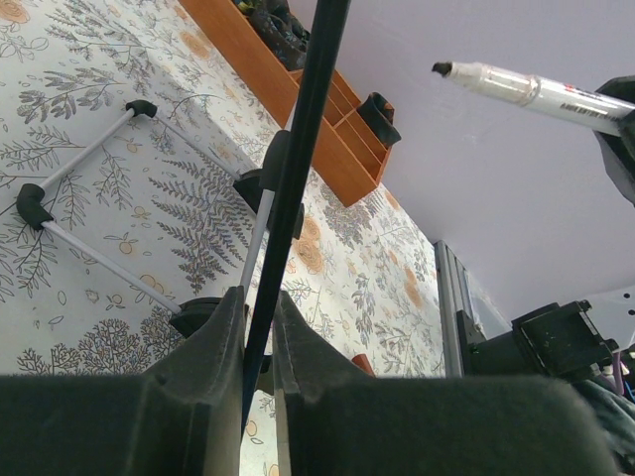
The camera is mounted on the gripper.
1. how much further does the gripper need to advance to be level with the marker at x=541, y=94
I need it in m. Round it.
0.03
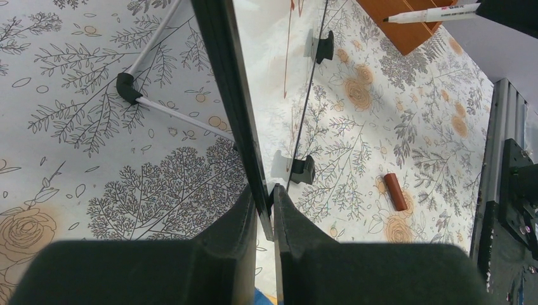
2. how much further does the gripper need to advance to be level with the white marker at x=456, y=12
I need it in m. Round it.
0.14
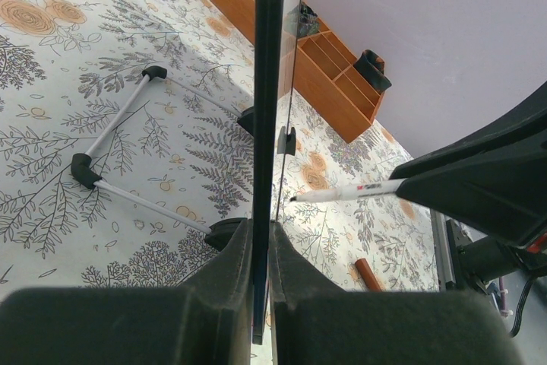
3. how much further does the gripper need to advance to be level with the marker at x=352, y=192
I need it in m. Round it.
0.05
